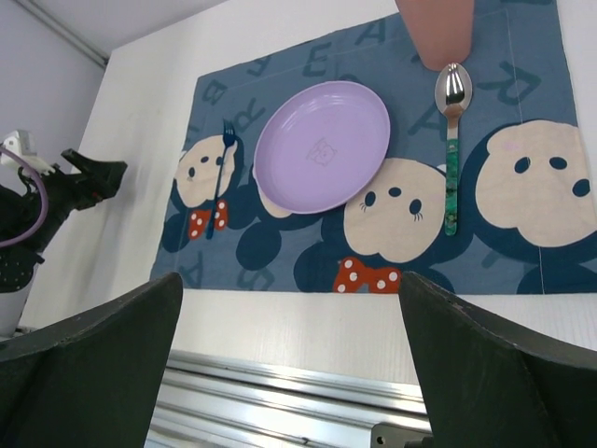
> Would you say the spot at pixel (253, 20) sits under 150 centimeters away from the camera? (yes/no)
Yes.
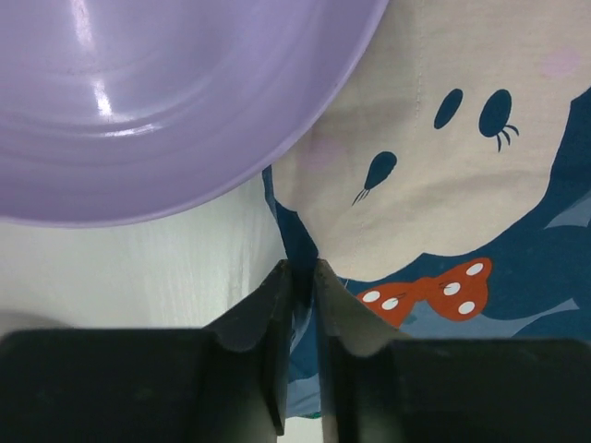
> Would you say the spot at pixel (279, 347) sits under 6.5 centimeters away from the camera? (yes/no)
No.
